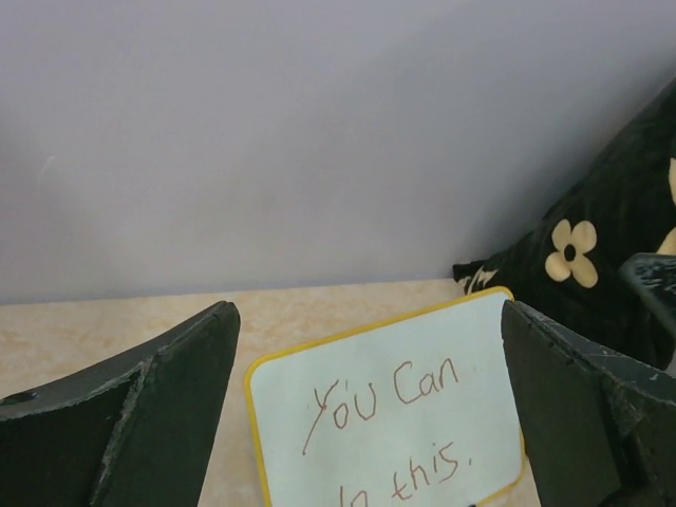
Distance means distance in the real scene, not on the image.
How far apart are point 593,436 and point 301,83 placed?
60.3cm

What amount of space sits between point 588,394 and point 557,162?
33.01 inches

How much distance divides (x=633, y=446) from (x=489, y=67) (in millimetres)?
687

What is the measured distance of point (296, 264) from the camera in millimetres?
839

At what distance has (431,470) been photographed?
1.766 ft

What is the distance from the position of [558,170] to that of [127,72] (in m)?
0.725

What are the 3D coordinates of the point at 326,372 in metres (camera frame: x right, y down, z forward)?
(-0.011, 0.122, 0.469)

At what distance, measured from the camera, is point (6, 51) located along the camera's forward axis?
0.522 m

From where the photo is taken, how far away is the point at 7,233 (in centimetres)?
66.8

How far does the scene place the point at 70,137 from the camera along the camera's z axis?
598mm

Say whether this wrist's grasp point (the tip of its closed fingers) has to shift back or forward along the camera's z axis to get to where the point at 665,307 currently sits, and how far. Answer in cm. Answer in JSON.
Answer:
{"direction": "forward", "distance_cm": 3.5}

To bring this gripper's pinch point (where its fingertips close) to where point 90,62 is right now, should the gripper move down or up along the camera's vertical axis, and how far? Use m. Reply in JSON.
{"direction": "up", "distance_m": 0.241}

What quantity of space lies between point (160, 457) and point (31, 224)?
0.697 metres

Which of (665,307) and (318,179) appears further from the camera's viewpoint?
(318,179)

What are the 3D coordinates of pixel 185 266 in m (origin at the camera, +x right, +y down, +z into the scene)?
(-0.254, 0.022, 0.782)

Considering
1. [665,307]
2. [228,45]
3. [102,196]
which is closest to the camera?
[665,307]

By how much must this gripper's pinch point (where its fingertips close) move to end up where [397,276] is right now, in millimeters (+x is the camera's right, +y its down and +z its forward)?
(113, 27, 779)

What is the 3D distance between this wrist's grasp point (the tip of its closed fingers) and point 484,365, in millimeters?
463

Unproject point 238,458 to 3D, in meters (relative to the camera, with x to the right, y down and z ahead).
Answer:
(-0.131, 0.272, 0.610)

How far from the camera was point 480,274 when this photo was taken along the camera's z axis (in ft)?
2.894

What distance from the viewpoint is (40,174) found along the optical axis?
0.623 meters

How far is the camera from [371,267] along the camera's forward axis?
89.2cm

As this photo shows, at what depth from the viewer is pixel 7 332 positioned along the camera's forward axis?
702 millimetres

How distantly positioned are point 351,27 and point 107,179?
38.8 cm

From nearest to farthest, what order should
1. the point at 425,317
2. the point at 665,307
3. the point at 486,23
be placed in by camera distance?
the point at 665,307, the point at 425,317, the point at 486,23

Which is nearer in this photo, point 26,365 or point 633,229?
point 633,229

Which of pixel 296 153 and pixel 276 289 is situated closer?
pixel 296 153
